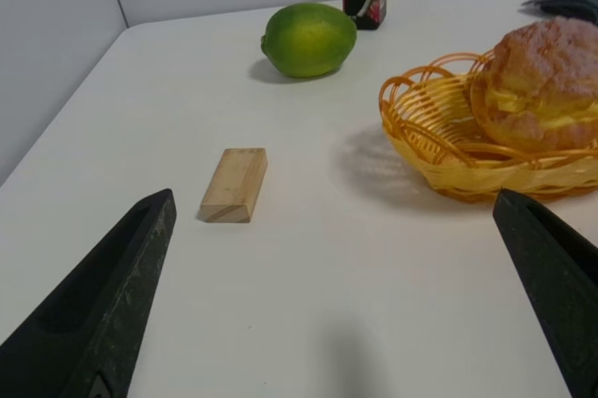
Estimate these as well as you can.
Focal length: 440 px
If someone said the bun is to the right of the wooden block at x=228, y=203 in this photo, would they be right?

Yes.

Suppose the basket at x=470, y=166 gets flicked horizontally so it crosses the whole picture before leaving. Does it go left or right?

Left.

If this photo were mirrored by mistake, on which side of the bun would the wooden block at x=228, y=203 appear, left or right?

Right.

If you pan a magnifier upward starting at the photo's bottom edge, which of the wooden block at x=228, y=203 or the bun does it pass over first?

The wooden block.

